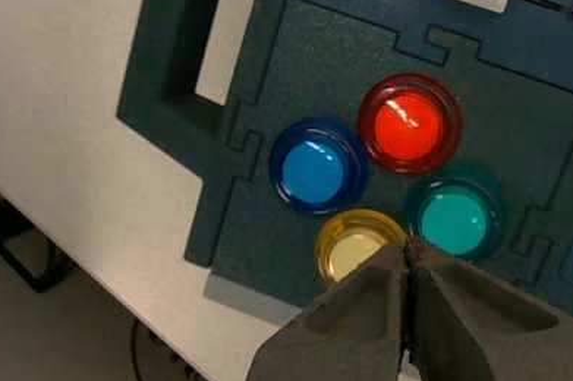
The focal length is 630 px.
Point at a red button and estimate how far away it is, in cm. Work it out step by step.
Location: (411, 122)
Opposite edges: (357, 113), (461, 134)
Size in pixels = √((461 − 357)² + (134 − 113)²) = 106 px
Physical size ≈ 3.3 cm
Depth = focal length × physical size / size in pixels = 630 × 3.3 / 106 = 19.6 cm
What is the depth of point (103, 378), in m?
0.54
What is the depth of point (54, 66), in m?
0.31
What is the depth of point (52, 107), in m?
0.31
